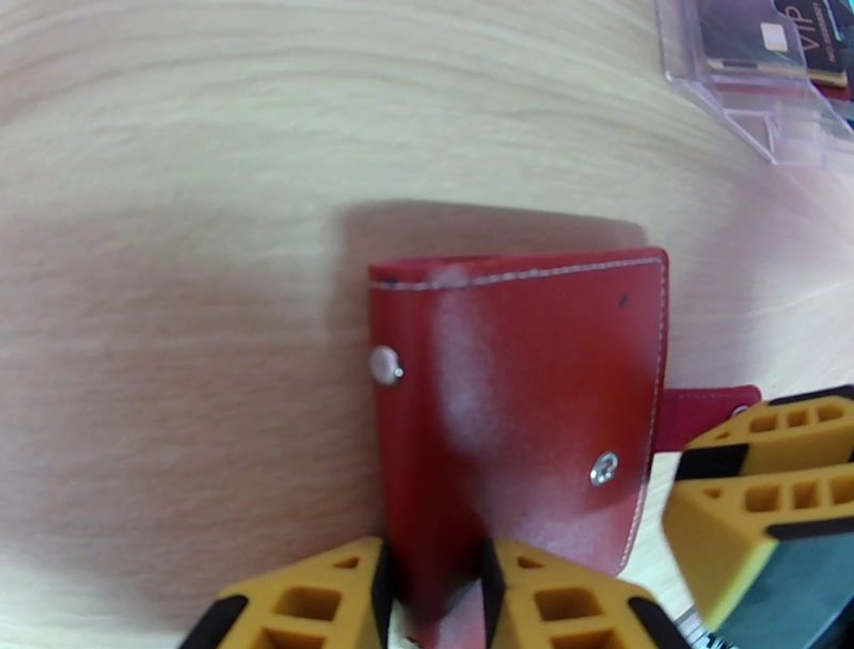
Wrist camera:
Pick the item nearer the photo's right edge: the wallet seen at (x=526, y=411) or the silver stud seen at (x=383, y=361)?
the wallet

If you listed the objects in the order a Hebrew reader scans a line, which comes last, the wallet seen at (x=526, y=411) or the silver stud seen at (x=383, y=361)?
the silver stud

